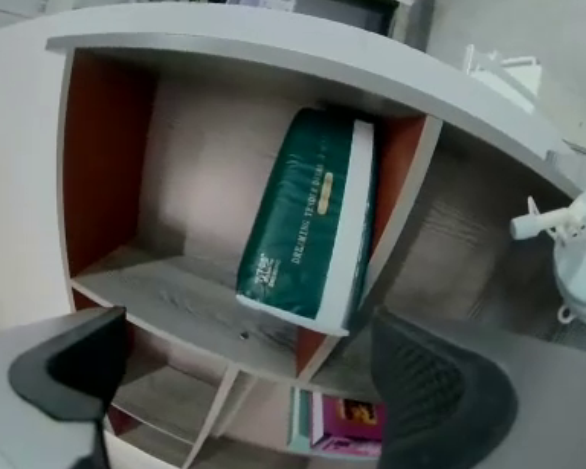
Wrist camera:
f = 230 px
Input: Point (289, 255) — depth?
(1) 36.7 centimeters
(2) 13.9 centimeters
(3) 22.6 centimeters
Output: (2)
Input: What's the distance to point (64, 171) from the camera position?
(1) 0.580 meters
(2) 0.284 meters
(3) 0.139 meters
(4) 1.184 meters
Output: (3)
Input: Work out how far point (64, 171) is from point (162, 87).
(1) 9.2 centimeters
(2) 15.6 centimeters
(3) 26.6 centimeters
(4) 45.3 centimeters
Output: (2)
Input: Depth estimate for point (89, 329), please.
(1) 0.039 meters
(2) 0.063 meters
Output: (2)
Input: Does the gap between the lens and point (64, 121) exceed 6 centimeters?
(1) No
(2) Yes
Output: (2)
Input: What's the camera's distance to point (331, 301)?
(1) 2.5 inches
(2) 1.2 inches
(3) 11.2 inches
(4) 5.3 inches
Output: (4)
